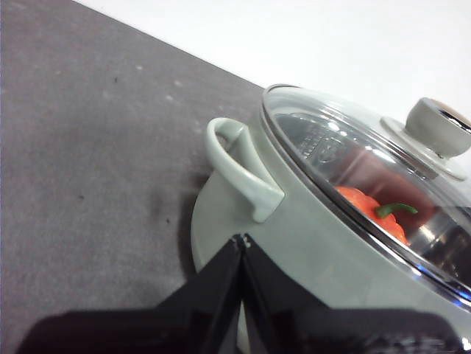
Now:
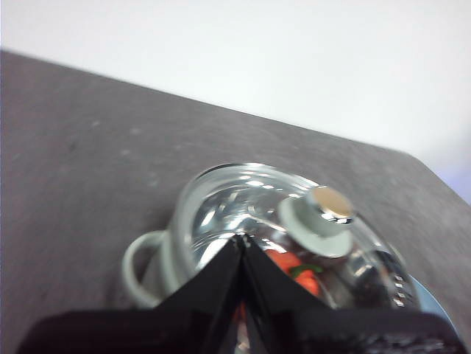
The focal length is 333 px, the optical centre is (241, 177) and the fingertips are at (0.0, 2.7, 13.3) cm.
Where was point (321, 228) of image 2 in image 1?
[445, 138]
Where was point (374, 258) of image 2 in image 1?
[462, 216]
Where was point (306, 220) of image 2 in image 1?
[425, 127]
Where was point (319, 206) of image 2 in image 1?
[444, 109]
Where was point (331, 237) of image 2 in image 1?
[452, 154]
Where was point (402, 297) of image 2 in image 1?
out of view
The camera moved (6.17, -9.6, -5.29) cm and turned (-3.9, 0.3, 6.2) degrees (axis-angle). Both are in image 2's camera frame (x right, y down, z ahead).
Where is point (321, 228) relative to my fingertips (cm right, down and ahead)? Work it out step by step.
Same point in image 1: (445, 138)
Lens distortion: small
Corrected for the turn = (445, 138) rotated by (3.9, -0.3, -6.2) degrees = (438, 93)
Parallax in y = 93 - 228 = -135 px
Pixels from centre = 93 - 177 = -84 px
Depth = (focal length * move down - pixels from centre * move ahead) / parallax = (333 * (-9.6) - (-84) * (-5.29)) / (-135) = (-3196.8 - 444.36) / (-135) = -3641.16 / (-135) = 27.0 cm
Right of the camera = (x - centre x) * depth / focal length = (321 - 241) * 27.0 / 333 = 6.5 cm
Down from the camera = (y - centre y) * depth / focal length = (228 - 177) * 27.0 / 333 = 4.1 cm
From the fingertips = (right, down, depth) - fingertips = (6.5, 4.1, 27.0) - (0.0, 2.7, 13.3) = (6.5, 1.4, 13.7) cm
Would closing now pinch that exact spot? no
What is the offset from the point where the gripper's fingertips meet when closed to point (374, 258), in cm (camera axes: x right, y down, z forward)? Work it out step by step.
Same point in image 1: (462, 216)
Lens distortion: small
Corrected for the turn = (462, 216) rotated by (3.9, -0.3, -6.2) degrees = (460, 169)
Parallax in y = 169 - 258 = -89 px
Pixels from centre = 169 - 177 = -8 px
Depth = (focal length * move down - pixels from centre * move ahead) / parallax = (333 * (-9.6) - (-8) * (-5.29)) / (-89) = (-3196.8 - 42.32) / (-89) = -3239.12 / (-89) = 36.4 cm
Right of the camera = (x - centre x) * depth / focal length = (374 - 241) * 36.4 / 333 = 14.5 cm
Down from the camera = (y - centre y) * depth / focal length = (258 - 177) * 36.4 / 333 = 8.9 cm
From the fingertips = (right, down, depth) - fingertips = (14.5, 8.9, 36.4) - (0.0, 2.7, 13.3) = (14.5, 6.2, 23.1) cm
Would closing now pinch that exact spot? no
